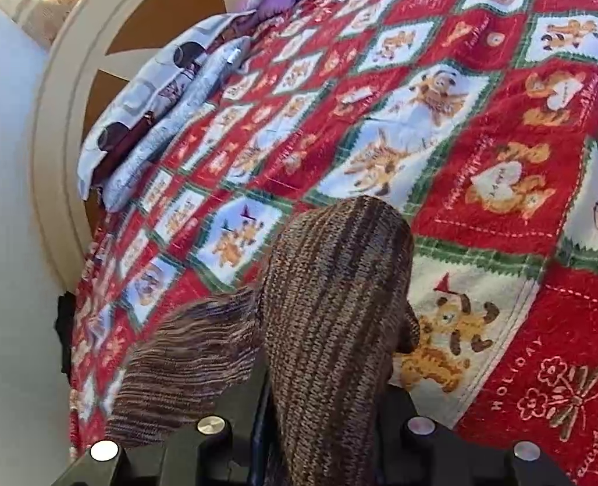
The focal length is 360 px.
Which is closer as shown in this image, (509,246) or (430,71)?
(509,246)

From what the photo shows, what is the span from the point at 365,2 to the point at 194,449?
0.598m

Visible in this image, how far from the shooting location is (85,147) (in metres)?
0.698

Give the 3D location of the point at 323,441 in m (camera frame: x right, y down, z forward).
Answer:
(0.006, 0.048, 0.076)

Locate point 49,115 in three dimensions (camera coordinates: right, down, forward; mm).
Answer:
(-770, -402, 855)

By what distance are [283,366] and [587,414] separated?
0.106 metres

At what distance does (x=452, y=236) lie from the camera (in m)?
0.163

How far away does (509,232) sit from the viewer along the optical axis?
142 millimetres

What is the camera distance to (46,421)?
792mm

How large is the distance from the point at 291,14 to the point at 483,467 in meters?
0.927

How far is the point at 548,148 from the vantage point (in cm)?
14.7

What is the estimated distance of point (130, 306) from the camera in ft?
1.216

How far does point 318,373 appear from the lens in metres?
0.087

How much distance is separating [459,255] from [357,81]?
0.231m

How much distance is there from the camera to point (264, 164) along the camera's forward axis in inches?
12.80

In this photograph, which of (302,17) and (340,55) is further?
(302,17)

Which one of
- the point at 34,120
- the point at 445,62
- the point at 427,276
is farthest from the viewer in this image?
the point at 34,120

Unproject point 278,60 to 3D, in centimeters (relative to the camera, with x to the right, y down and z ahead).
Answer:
(-3.7, -31.8, 56.3)

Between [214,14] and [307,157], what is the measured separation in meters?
1.089

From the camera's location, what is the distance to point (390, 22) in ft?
1.142

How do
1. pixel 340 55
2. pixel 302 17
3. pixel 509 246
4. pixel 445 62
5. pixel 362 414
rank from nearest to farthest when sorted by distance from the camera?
pixel 362 414 → pixel 509 246 → pixel 445 62 → pixel 340 55 → pixel 302 17

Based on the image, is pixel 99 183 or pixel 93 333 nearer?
pixel 93 333

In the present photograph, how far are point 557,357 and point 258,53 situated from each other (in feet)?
2.542
